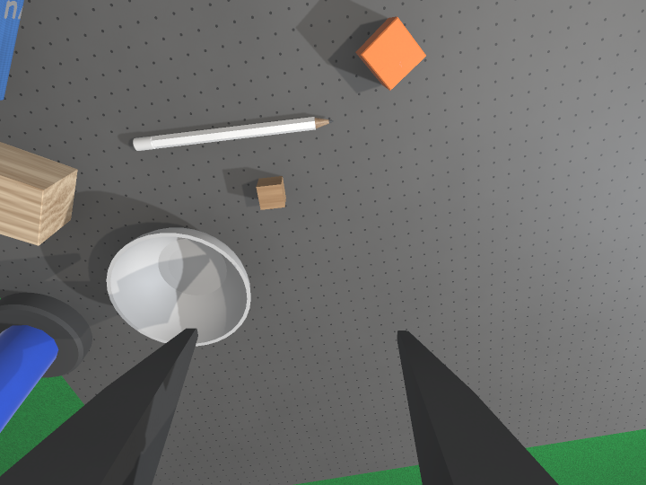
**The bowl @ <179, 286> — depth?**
about 34.0cm

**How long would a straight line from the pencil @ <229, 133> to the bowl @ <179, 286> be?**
about 14.9cm

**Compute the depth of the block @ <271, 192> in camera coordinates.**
about 28.5cm

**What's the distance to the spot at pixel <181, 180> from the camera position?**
about 29.6cm

